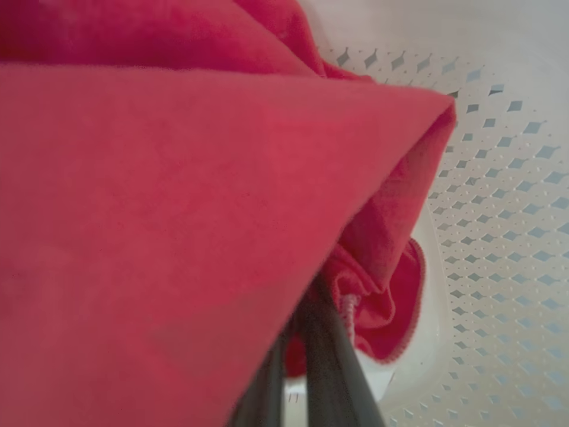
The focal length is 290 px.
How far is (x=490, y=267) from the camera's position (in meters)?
0.155

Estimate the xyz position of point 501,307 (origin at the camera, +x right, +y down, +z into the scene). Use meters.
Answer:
(0.120, 0.052, 0.146)

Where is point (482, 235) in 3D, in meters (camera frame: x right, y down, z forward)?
(0.118, 0.013, 0.162)

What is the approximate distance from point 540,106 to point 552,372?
126 mm

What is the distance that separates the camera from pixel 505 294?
14.5 centimetres

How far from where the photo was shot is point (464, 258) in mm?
172

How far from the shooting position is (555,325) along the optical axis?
120mm

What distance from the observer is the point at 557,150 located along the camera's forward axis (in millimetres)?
125

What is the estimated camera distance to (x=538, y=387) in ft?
0.392

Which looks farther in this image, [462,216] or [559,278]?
[462,216]

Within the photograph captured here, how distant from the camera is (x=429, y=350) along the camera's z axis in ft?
0.587

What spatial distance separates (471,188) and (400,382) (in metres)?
0.132

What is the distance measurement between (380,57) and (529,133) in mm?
86

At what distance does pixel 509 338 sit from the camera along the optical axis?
0.138 metres

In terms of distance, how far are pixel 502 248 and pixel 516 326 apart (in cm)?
4.2

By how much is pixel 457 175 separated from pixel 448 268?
6.2 cm

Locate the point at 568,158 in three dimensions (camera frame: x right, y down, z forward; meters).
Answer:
(0.132, -0.026, 0.121)

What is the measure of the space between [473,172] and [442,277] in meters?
0.072

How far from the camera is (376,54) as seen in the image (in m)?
0.151
